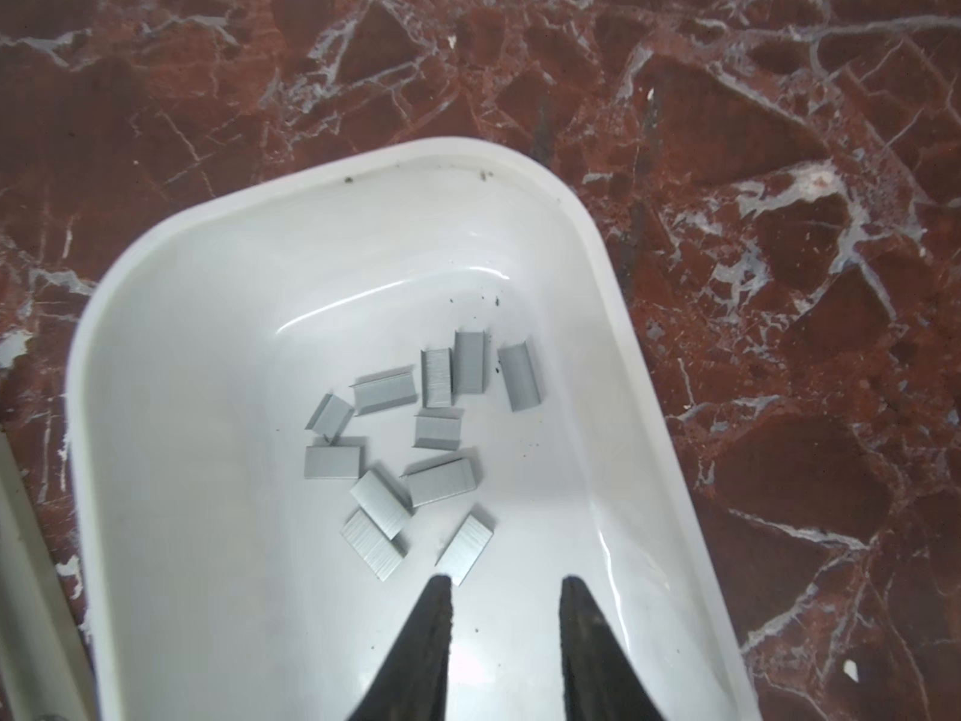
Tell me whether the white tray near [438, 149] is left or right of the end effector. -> Left.
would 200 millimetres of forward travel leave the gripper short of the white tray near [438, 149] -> No.
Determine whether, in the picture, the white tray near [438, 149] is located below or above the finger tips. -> Above.
